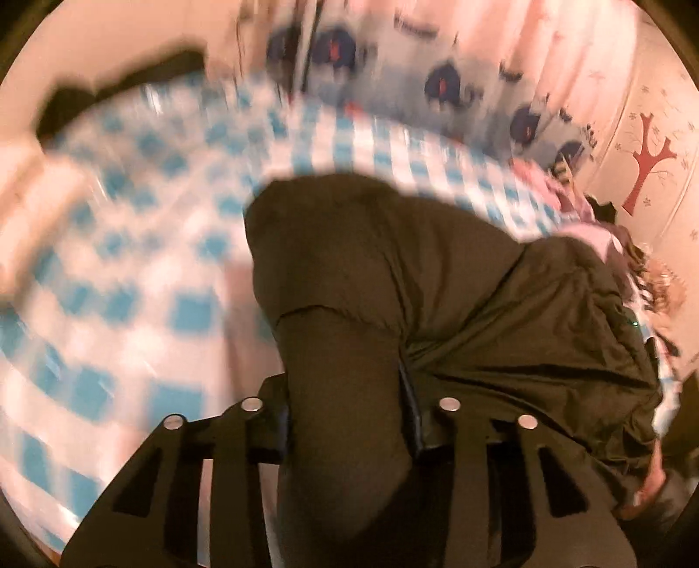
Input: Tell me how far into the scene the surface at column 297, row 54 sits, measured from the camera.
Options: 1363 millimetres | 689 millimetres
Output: 689 millimetres
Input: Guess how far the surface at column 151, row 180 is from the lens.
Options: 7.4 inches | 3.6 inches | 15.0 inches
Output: 15.0 inches
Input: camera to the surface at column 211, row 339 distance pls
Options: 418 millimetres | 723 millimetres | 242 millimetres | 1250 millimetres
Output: 242 millimetres
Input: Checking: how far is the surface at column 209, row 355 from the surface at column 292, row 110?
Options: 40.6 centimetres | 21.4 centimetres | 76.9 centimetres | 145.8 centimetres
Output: 76.9 centimetres
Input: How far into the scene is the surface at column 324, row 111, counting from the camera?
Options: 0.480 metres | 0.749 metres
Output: 0.749 metres
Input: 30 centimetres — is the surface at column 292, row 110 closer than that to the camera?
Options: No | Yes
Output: No
